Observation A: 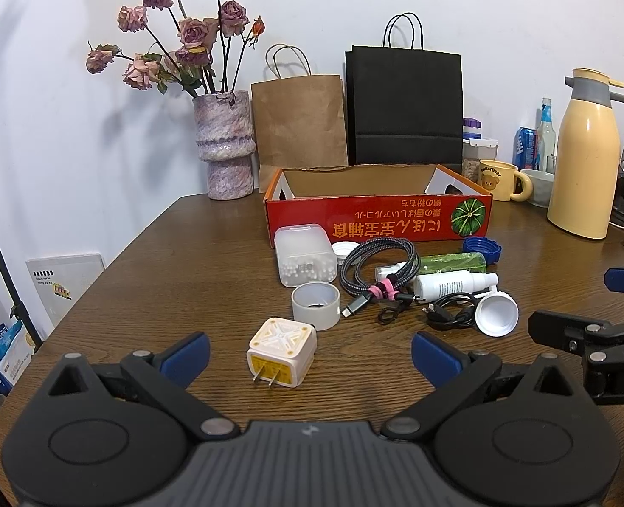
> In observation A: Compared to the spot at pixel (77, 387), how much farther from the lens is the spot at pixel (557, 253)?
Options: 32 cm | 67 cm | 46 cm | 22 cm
32 cm
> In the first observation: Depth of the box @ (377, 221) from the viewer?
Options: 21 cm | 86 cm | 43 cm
43 cm
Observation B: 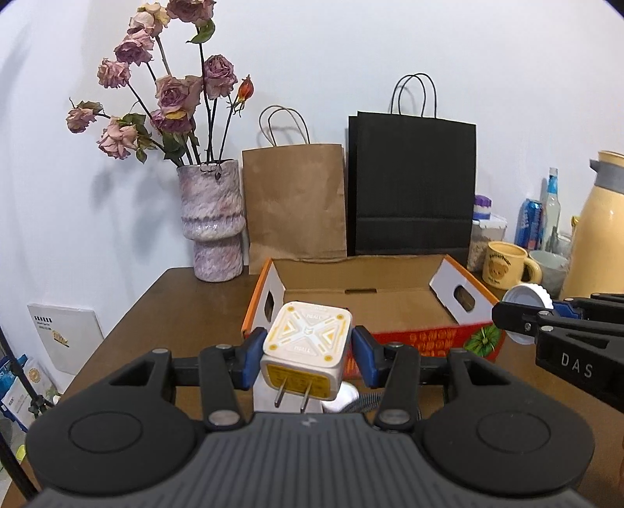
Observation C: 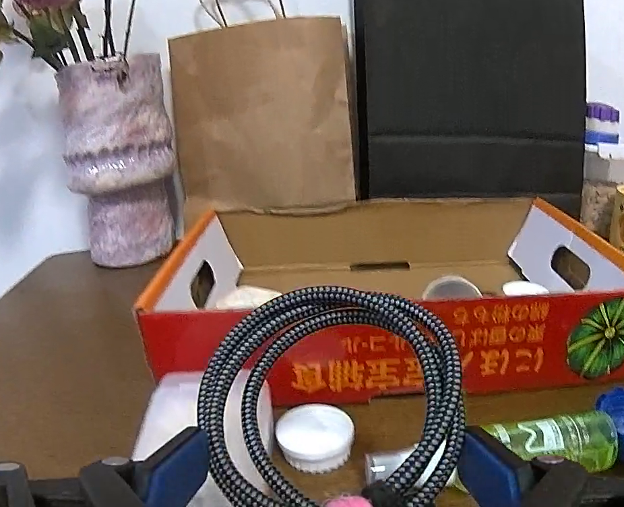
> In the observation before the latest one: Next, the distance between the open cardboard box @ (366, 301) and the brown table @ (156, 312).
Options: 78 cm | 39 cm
39 cm
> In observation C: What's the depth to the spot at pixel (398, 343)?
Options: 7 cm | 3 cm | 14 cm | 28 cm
28 cm
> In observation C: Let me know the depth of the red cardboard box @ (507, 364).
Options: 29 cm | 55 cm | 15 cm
29 cm
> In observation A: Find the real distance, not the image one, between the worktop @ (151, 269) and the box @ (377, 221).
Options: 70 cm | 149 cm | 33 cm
33 cm
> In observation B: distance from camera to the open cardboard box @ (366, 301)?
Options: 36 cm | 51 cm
51 cm
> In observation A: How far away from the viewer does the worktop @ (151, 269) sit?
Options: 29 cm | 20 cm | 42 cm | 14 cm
42 cm
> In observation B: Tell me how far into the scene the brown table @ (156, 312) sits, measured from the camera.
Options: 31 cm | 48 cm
48 cm
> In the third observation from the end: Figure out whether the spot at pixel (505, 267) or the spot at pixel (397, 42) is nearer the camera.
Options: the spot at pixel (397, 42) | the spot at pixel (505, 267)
the spot at pixel (505, 267)
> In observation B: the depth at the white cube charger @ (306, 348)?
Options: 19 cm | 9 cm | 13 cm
13 cm
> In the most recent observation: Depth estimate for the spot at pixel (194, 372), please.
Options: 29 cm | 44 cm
29 cm
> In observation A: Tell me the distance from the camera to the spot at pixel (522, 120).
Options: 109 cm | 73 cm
73 cm
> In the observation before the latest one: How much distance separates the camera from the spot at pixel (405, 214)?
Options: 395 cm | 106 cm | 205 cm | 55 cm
55 cm
